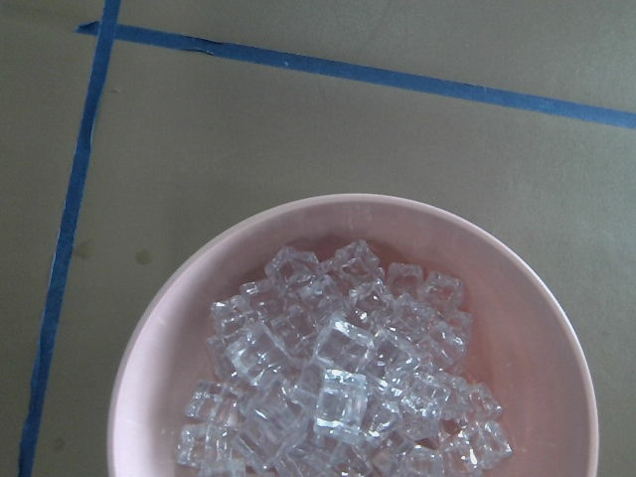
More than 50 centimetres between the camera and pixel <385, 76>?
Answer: no
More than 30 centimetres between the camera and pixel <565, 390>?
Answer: no
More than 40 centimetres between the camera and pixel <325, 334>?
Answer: no
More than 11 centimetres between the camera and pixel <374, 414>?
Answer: yes
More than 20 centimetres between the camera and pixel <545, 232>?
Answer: yes
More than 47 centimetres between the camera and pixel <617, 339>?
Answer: no
